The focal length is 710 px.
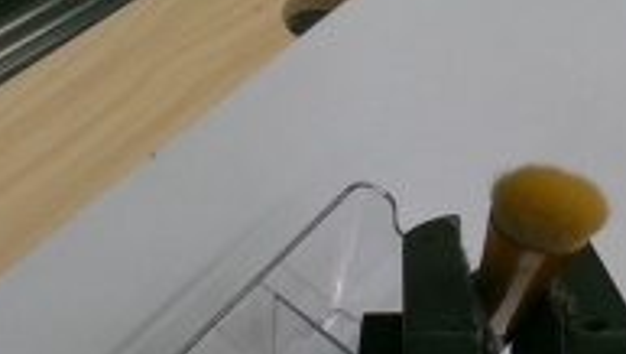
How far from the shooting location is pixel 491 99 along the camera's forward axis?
1.299ft

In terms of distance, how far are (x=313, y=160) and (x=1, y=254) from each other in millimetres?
151

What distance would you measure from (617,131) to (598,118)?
0.044 feet

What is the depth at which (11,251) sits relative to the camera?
0.354m

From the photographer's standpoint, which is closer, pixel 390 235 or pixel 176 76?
pixel 390 235

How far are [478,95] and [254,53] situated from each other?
13.4cm

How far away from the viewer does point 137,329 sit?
311mm

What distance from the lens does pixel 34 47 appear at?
4.412ft

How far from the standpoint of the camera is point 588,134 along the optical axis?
15.23 inches

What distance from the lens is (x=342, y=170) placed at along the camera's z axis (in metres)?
0.362

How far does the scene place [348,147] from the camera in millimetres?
371

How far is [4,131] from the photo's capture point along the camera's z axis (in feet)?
1.285

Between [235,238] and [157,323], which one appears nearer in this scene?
[157,323]

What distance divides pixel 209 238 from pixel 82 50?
0.504ft

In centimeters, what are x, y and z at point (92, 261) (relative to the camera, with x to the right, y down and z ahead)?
(-9.5, 3.8, 32.8)

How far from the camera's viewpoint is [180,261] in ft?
1.082

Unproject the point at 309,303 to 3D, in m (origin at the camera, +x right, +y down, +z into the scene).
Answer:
(-0.001, 0.047, 0.263)

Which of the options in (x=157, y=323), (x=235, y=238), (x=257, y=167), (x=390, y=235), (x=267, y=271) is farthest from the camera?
(x=257, y=167)

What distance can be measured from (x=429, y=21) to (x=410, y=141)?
0.301 feet

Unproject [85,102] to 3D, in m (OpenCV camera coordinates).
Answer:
(-0.119, -0.039, 0.405)

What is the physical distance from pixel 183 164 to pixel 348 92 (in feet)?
0.318

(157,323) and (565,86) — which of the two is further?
(565,86)

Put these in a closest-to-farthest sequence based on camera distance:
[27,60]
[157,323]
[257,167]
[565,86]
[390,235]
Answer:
1. [390,235]
2. [157,323]
3. [257,167]
4. [565,86]
5. [27,60]
